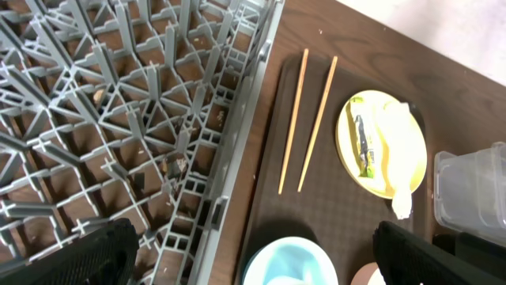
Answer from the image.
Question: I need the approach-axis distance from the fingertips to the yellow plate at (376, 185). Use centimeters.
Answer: 27.3 cm.

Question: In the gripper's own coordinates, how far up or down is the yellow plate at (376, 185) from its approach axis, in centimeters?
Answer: 17.4 cm down.

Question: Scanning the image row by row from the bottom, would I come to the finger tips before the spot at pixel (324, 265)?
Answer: No.

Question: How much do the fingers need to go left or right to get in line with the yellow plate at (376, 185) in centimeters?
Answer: 19.8 cm right.

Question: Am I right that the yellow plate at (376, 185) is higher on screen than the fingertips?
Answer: Yes.

